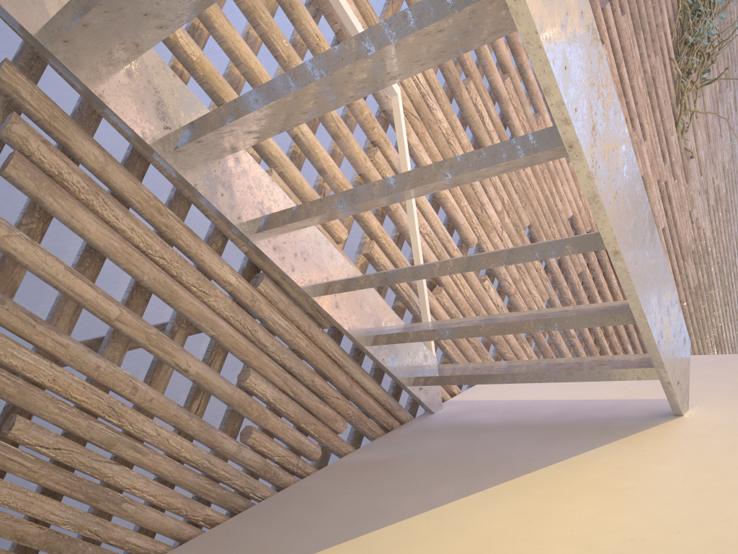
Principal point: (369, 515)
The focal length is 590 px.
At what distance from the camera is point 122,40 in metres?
0.70

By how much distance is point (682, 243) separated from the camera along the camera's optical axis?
9.86ft

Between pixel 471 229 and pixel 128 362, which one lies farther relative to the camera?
pixel 128 362

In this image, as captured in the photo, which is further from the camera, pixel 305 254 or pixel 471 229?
pixel 471 229

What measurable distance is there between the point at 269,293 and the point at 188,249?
16 centimetres

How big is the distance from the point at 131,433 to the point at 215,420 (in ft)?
6.88

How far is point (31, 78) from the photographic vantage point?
29.2 inches

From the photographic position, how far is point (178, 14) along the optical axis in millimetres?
663

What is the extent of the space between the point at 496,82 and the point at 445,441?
101 cm

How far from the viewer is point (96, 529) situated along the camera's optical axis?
81 centimetres

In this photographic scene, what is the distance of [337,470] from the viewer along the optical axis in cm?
110

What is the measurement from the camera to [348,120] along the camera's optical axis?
3.86ft

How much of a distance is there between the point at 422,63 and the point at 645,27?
2.35 meters

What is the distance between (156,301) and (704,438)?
2.36 metres

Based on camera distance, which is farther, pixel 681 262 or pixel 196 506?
pixel 681 262

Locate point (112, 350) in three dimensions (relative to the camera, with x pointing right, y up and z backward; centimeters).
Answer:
(-37, 24, -86)

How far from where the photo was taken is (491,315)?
107 centimetres

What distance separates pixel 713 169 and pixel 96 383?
151 inches

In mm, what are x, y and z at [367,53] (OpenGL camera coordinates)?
(-2, 444, -570)

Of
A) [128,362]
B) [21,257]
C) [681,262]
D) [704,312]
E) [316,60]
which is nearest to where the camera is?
[316,60]

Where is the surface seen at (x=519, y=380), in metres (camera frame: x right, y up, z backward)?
(0.28, 0.25, -1.11)

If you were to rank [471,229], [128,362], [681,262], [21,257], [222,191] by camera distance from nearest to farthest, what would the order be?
[21,257], [222,191], [471,229], [128,362], [681,262]

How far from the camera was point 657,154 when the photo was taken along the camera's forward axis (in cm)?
252
